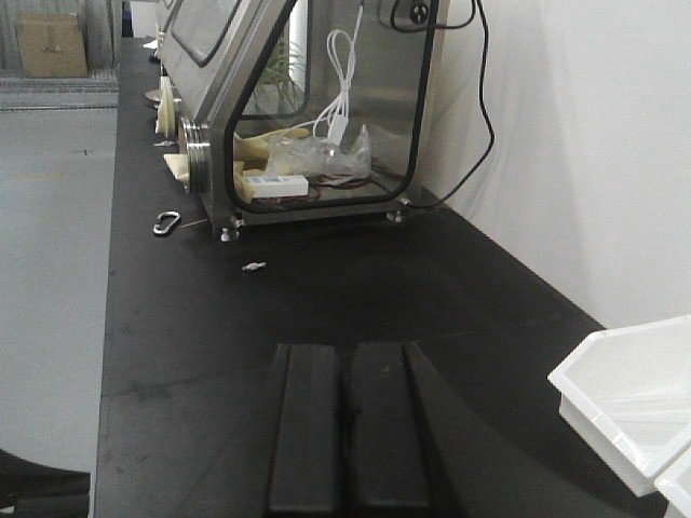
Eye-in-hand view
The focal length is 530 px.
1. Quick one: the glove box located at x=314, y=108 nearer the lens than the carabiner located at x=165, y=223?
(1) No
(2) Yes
1
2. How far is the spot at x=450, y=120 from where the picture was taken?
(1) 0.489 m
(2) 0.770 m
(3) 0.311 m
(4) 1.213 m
4
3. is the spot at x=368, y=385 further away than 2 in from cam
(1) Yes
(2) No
1
